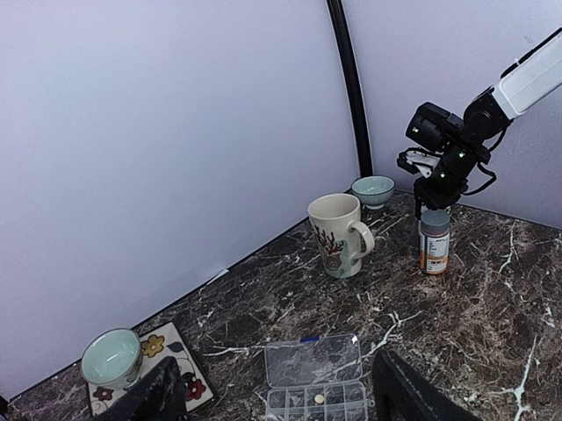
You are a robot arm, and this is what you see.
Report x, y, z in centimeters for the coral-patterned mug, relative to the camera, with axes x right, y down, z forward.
(10.8, 2.0, 48.1)
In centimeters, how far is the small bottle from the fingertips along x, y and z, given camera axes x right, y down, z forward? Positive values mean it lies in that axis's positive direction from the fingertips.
(25.8, -3.8, 35.0)
